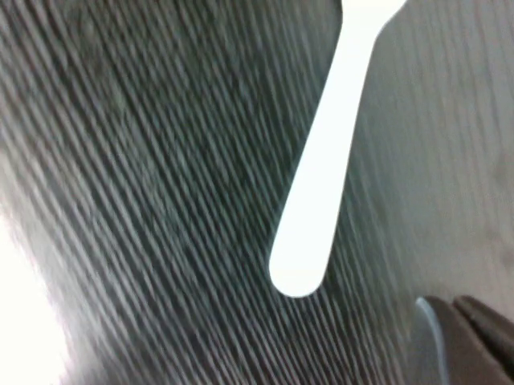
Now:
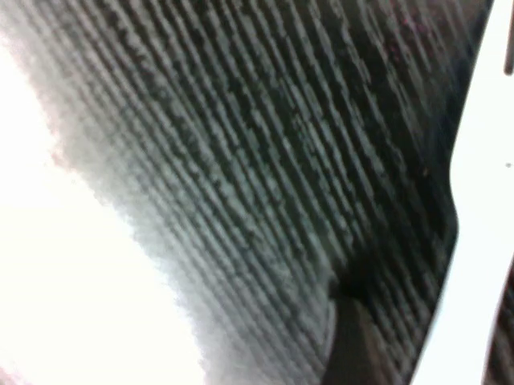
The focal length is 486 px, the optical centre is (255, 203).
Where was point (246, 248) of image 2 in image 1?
[200, 6]
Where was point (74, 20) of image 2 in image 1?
out of view
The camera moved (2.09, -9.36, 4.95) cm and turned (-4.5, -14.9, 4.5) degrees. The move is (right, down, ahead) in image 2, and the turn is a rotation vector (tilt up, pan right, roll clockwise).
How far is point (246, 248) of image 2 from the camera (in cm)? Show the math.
Match in image 1: (200, 6)
Lens distortion: small
With the camera's turn undone = (200, 6) rotated by (4.5, 14.9, -4.5) degrees = (310, -40)
Disparity in y = -40 - 248 = -288 px
Pixels from centre = -40 - 203 = -243 px
Depth = (focal length × move down - pixels from centre × move ahead) / disparity = (486 × (-9.36) - (-243) × 4.95) / (-288) = (-4548.96 - (-1202.85)) / (-288) = -3346.11 / (-288) = 11.6 cm
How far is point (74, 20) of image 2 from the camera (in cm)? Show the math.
Match in image 1: out of view, so can't triangulate
Depth ≈ 10.3 cm
